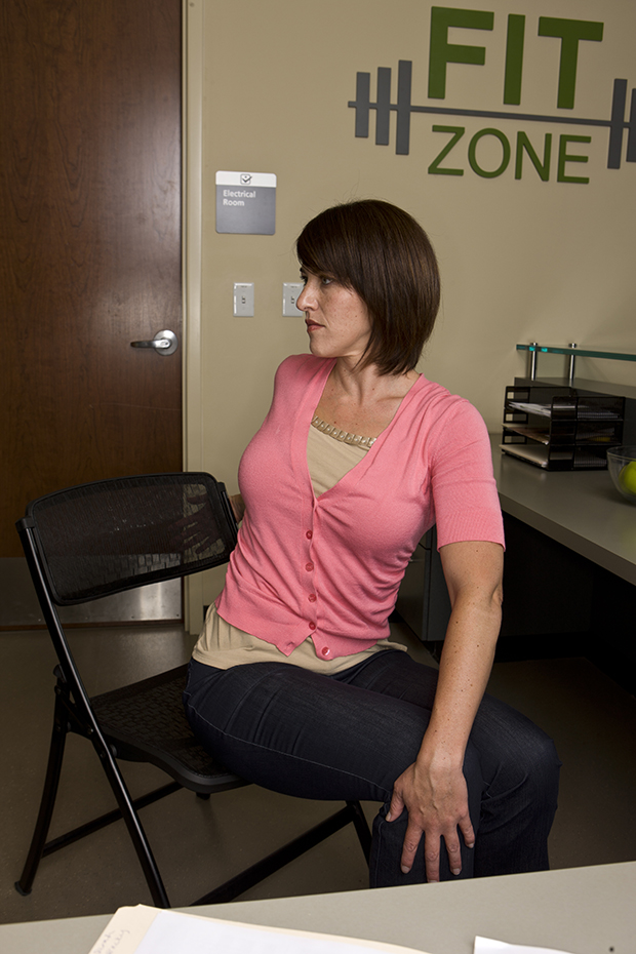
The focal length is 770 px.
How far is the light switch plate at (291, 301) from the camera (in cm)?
279.5
